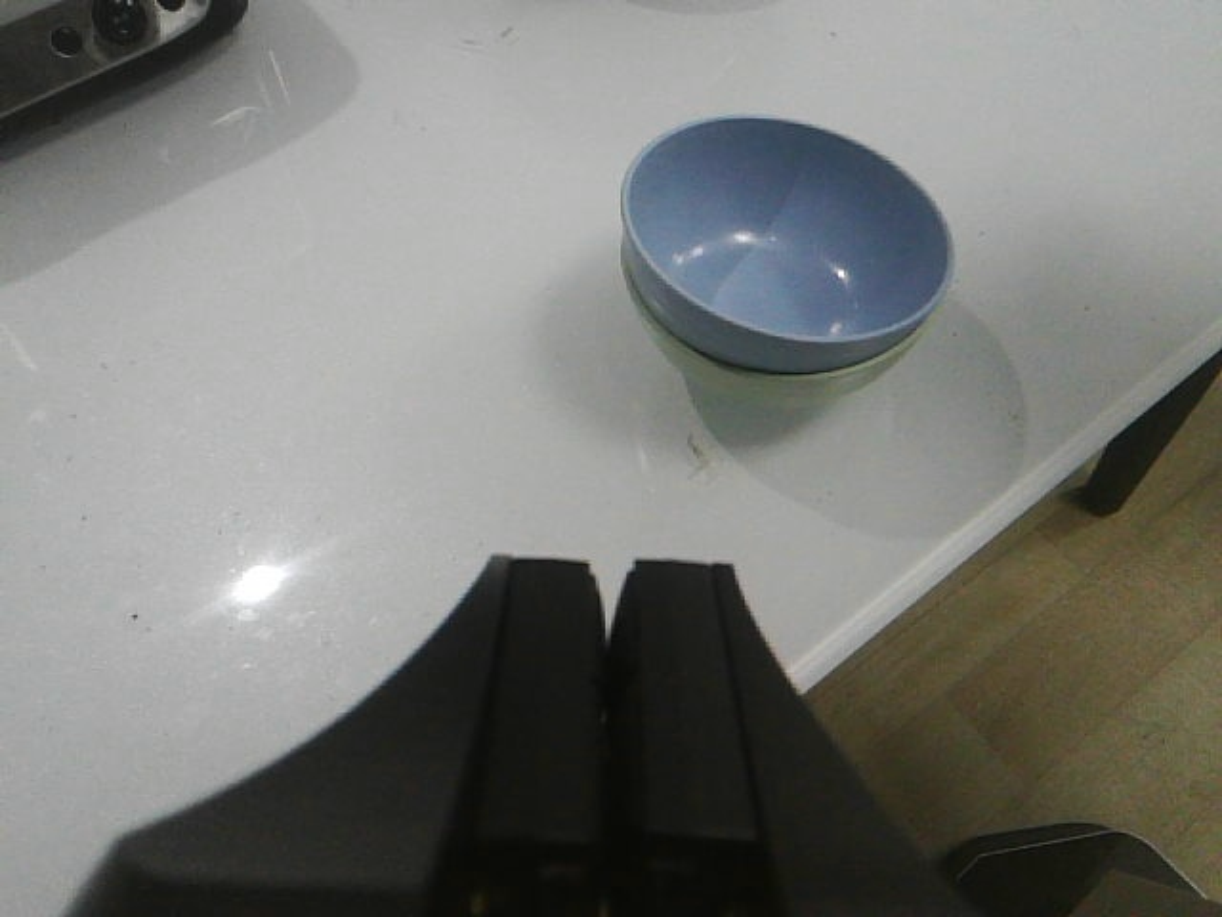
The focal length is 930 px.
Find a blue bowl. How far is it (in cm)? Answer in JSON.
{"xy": [787, 253], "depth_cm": 43.0}
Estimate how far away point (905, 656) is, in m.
1.140
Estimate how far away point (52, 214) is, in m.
0.499
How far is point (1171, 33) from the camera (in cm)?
53.1
